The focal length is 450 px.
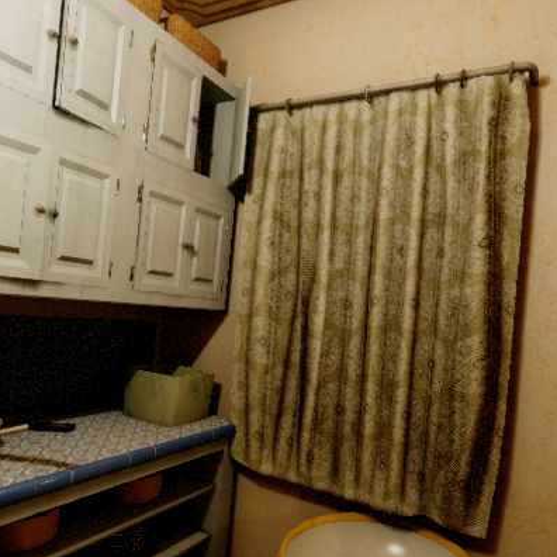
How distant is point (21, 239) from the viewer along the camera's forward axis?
1483 millimetres

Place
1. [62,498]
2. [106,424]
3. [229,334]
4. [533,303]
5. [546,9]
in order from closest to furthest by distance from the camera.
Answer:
[62,498]
[533,303]
[546,9]
[106,424]
[229,334]

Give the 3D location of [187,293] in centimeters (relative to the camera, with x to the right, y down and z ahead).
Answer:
(-41, 8, 210)

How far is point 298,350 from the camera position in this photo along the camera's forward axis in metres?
2.04

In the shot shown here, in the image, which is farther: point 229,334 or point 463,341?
point 229,334

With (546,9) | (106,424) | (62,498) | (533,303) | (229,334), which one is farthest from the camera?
(229,334)

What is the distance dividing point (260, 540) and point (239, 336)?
3.29 feet

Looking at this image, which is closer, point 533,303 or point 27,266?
point 27,266

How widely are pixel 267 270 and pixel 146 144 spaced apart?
0.73m

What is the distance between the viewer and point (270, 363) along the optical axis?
212cm

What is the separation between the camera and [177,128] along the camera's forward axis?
6.63 feet

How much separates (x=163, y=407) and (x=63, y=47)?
1414 millimetres

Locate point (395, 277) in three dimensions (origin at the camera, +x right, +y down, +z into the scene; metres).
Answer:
(0.49, 0.00, 1.83)

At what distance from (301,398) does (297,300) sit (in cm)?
45

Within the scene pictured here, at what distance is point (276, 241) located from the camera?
2.15 m

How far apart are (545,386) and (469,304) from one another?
16.2 inches

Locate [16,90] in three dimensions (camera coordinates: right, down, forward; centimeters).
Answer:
(-78, -56, 148)

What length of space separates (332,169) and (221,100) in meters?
0.77

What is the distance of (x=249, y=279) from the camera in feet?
7.15

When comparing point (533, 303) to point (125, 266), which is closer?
point (533, 303)

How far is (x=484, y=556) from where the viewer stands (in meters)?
1.58

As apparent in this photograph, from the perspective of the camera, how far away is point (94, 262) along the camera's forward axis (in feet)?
5.63

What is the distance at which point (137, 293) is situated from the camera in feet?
6.14
